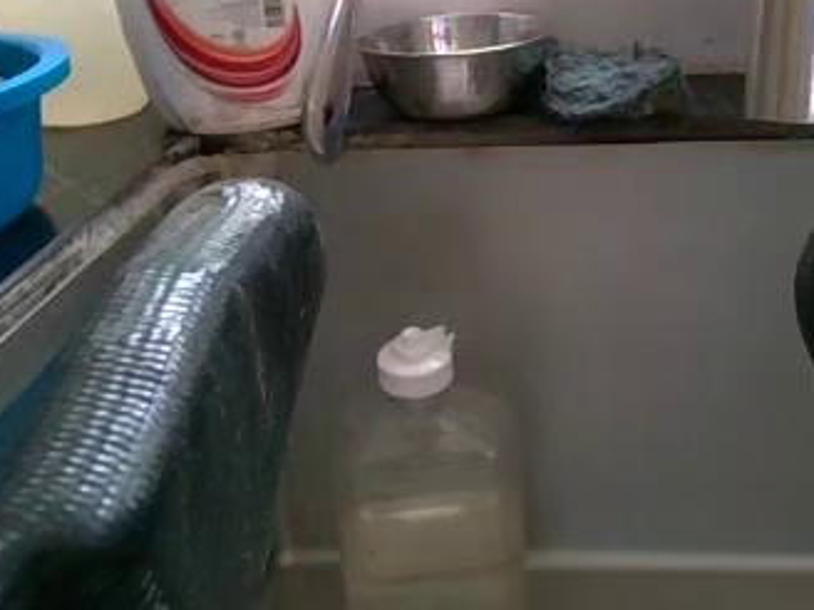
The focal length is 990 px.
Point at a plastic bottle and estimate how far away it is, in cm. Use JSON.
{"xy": [430, 472], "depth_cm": 39.2}
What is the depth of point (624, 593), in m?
0.471
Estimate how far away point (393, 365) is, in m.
0.374
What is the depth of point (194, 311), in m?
0.071
